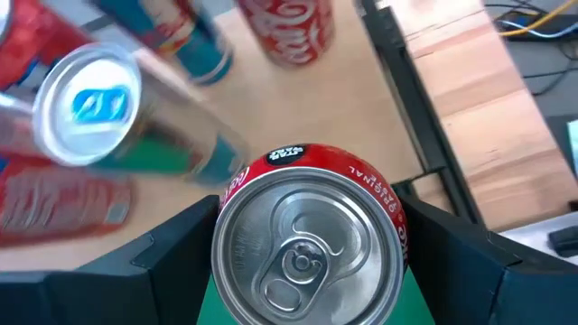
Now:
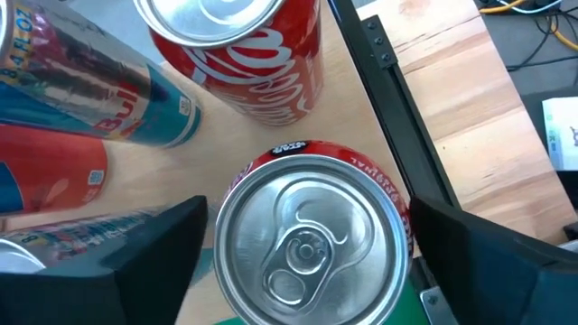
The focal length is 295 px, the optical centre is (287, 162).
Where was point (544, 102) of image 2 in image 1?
[569, 124]
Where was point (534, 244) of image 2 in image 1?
on the gripper
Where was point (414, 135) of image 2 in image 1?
[421, 111]
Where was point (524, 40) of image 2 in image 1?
[546, 64]
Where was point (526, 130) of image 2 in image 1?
[528, 111]
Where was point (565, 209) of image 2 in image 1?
[568, 185]
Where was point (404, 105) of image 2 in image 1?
[412, 84]
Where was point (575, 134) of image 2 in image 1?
out of view
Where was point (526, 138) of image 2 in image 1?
[530, 118]
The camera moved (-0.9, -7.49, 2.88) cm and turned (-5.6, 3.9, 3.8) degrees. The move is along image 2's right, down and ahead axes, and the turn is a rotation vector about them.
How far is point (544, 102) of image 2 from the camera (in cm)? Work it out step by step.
Same point in image 1: (569, 124)
Lens distortion: small
With the camera's turn undone = (569, 124) rotated by (5.6, -3.9, -3.8) degrees = (534, 80)
Parallax in y = 80 − 102 = -22 px
Pixels from centre = 80 − 162 = -82 px
Depth = (focal length × move down − pixels from centre × move ahead) ÷ parallax = (295 × (-7.49) − (-82) × 2.88) ÷ (-22) = (-2209.55 − (-236.16)) ÷ (-22) = -1973.39 ÷ (-22) = 89.7 cm
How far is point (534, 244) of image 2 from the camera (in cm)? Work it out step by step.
Same point in image 1: it moves with the camera, so can't triangulate
Depth ≈ 6.8 cm
